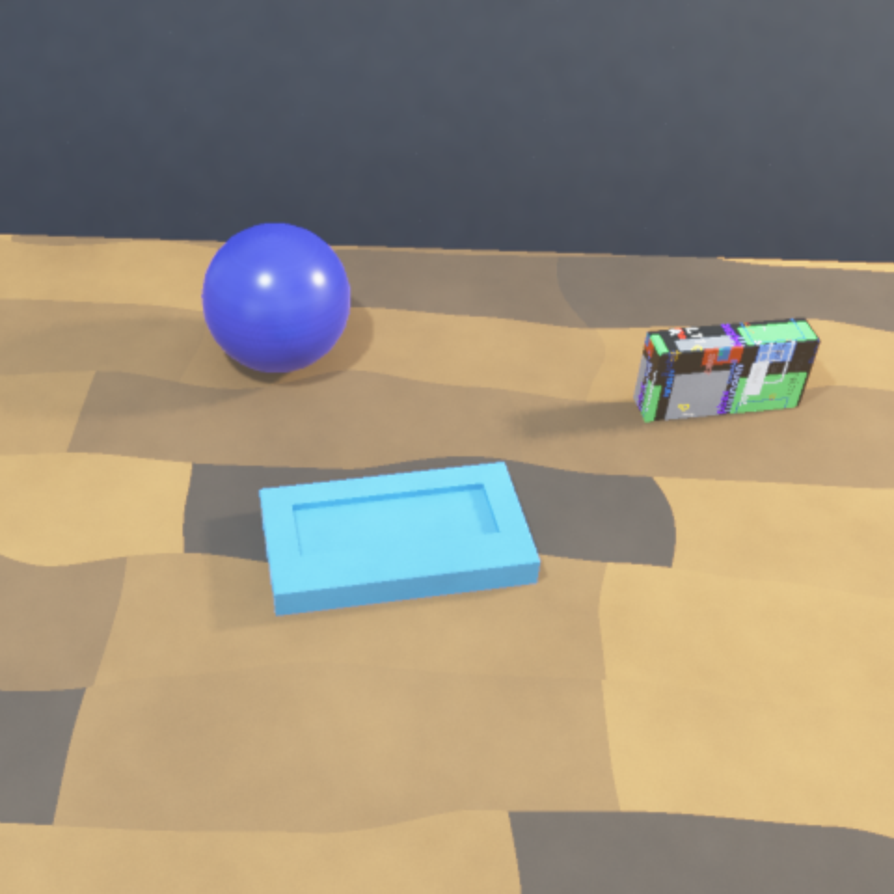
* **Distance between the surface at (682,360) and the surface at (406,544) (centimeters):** 14.8
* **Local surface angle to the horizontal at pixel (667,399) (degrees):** 90
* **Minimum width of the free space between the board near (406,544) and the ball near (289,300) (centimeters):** 6.8
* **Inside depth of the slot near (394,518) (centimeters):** 0.4
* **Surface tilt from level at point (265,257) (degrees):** 23
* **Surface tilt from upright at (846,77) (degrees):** 0
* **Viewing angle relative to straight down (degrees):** 47
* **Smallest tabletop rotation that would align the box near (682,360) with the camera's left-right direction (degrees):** 11
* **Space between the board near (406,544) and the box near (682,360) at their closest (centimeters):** 7.7
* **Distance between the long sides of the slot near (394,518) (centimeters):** 2.8
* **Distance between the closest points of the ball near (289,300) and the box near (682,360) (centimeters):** 13.1
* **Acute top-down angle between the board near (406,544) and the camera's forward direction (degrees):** 75
